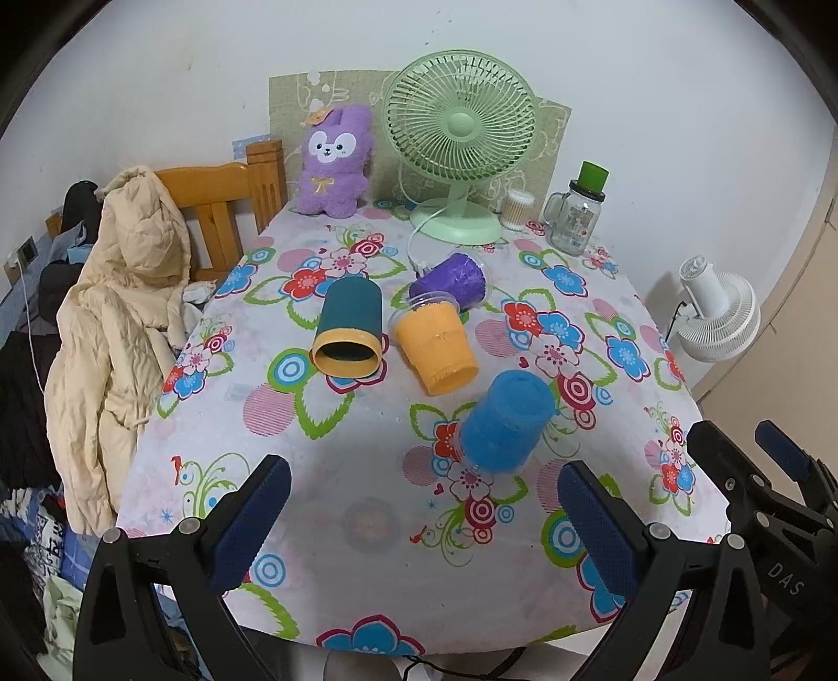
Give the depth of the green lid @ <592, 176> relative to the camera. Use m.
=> 0.446 metres
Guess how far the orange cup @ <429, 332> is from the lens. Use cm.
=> 29.5 centimetres
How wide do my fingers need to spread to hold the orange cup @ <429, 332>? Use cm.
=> 6.2 centimetres
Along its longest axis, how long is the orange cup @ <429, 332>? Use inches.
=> 3.8 inches
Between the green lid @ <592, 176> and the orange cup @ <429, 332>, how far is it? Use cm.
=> 45.5 centimetres
